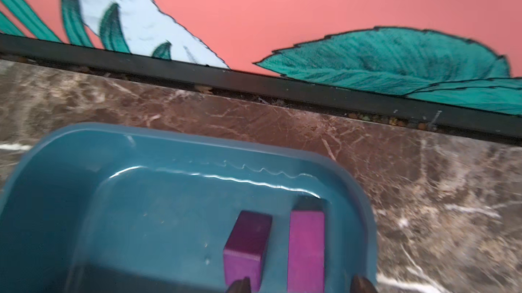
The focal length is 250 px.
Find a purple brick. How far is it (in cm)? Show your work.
Position in the image: (245, 248)
Endpoints: (224, 246), (264, 253)
Apparent span = sqrt((264 - 224)^2 + (253 - 246)^2) = 41 px
Real span ≈ 3.0 cm
Distance = focal length * real span / apparent span = 250 * 3.0 / 41 = 18.3 cm
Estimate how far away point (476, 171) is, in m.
0.227
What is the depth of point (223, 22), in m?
0.219
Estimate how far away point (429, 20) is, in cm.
18.2
